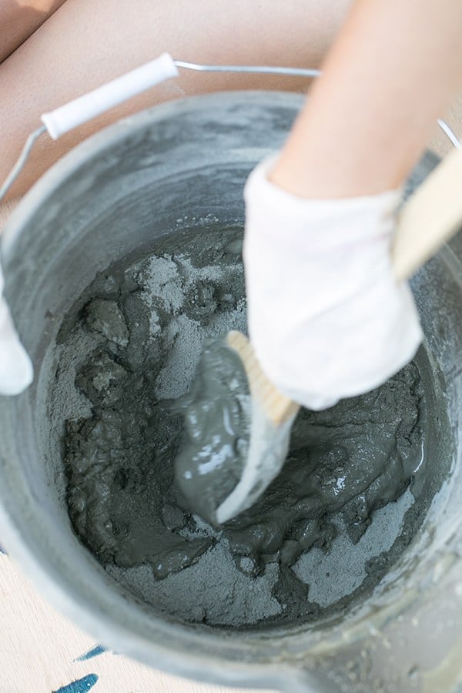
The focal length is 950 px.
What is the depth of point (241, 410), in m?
0.61
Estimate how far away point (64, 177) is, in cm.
55.6
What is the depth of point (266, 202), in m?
0.48
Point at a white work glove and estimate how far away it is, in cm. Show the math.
Location: (324, 292)
Edges: (273, 159), (354, 394)
Size in the image = √((354 - 273)² + (394 - 159)²) = 249 px
Physical size ≈ 13.1 cm
Depth = focal length · physical size / size in the image = 950 · 13.1 / 249 = 50.0 cm
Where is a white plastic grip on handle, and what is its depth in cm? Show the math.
Location: (109, 95)
Edges: (46, 127), (174, 62)
Size in the image = √((174 - 46)² + (127 - 62)²) = 144 px
Physical size ≈ 8.4 cm
Depth = focal length · physical size / size in the image = 950 · 8.4 / 144 = 55.4 cm
